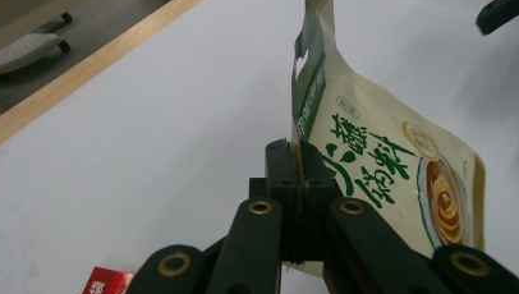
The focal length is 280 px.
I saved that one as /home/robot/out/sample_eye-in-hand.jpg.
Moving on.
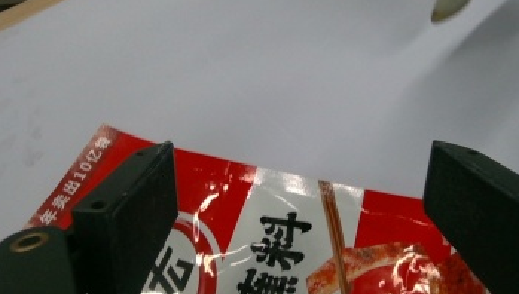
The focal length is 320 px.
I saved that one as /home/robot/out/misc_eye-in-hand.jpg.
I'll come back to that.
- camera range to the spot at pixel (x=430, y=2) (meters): 0.255
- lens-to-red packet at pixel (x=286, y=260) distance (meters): 0.145
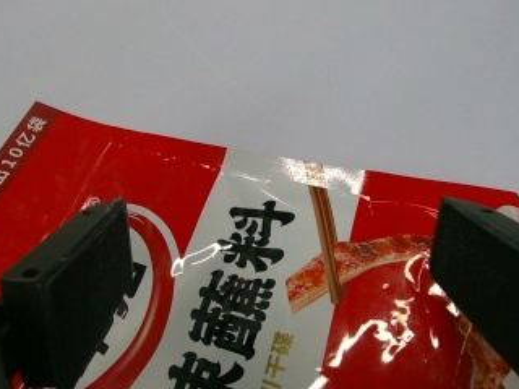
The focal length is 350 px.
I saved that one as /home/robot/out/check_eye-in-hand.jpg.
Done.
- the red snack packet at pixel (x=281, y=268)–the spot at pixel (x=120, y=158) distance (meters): 0.090
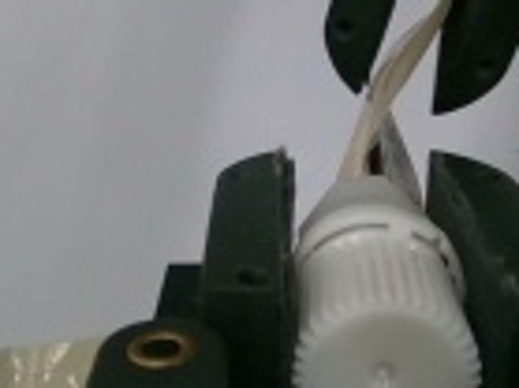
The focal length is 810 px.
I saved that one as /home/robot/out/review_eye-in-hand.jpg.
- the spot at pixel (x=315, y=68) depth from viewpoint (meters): 0.298
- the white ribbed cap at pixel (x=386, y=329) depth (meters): 0.082
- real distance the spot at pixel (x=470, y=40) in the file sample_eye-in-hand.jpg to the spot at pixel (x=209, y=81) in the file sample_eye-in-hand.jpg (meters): 0.257
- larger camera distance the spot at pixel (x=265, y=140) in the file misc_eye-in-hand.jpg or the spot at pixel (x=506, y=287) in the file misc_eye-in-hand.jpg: spot at pixel (x=265, y=140) in the file misc_eye-in-hand.jpg
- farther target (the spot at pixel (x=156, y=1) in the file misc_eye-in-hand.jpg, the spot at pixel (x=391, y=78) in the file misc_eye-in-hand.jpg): spot at pixel (x=156, y=1) in the file misc_eye-in-hand.jpg
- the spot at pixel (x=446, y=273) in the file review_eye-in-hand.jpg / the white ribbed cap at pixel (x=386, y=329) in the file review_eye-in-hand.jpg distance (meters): 0.012
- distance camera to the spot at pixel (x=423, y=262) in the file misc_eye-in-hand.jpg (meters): 0.132
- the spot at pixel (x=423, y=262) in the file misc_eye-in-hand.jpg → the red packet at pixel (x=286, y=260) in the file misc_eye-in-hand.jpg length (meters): 0.057
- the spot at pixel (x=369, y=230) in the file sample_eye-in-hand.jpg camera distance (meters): 0.064
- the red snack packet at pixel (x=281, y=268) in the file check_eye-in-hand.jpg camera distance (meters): 0.119
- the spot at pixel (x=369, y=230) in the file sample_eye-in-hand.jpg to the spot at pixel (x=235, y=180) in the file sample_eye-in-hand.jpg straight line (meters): 0.159
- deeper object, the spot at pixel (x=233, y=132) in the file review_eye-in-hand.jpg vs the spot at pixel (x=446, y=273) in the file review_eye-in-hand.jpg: spot at pixel (x=233, y=132) in the file review_eye-in-hand.jpg
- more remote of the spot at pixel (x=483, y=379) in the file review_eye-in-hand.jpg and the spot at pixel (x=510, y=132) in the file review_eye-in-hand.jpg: spot at pixel (x=510, y=132) in the file review_eye-in-hand.jpg
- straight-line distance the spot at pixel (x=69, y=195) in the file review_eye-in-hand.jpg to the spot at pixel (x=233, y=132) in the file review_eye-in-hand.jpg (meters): 0.064
